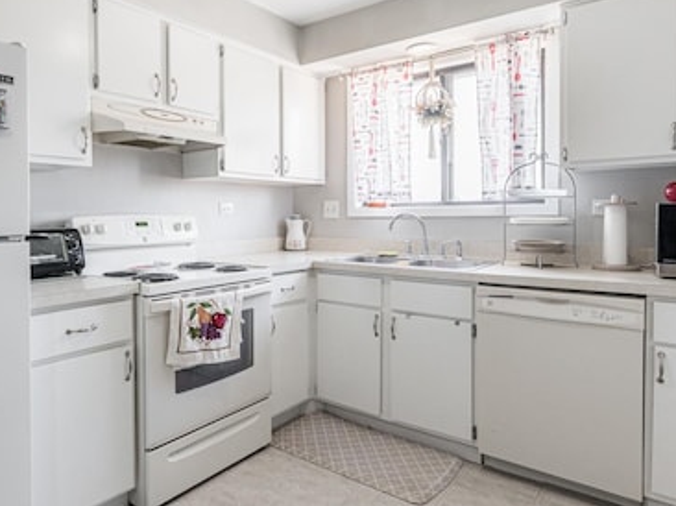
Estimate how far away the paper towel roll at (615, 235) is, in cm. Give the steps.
Endpoints: (615, 194), (615, 267)
True size ≈ 35.0 cm
Size in the image = 267 - 194 = 73 px
Focal length ≈ 500 px
Distance = focal length × true size / size in the image = 500 × 35.0 / 73 = 239.7 cm
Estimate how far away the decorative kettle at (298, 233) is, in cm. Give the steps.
Endpoints: (296, 214), (296, 251)
True size ≈ 27.9 cm
Size in the image = 251 - 214 = 37 px
Distance = focal length × true size / size in the image = 500 × 27.9 / 37 = 377.0 cm
